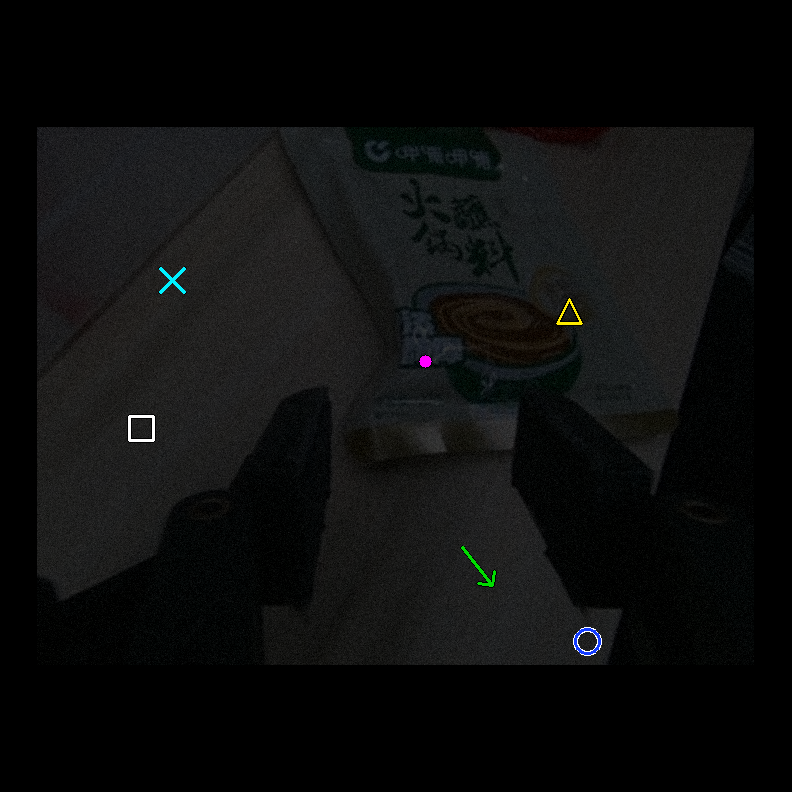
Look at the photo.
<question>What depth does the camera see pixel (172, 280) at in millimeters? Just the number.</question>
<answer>182</answer>
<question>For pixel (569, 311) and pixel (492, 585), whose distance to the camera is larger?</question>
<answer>pixel (569, 311)</answer>
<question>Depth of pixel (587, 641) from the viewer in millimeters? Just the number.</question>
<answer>151</answer>
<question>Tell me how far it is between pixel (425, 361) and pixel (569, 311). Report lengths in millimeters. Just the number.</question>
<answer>74</answer>
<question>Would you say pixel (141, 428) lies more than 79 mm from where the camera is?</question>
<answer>Yes</answer>
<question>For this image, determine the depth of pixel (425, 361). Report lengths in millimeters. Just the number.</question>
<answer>156</answer>
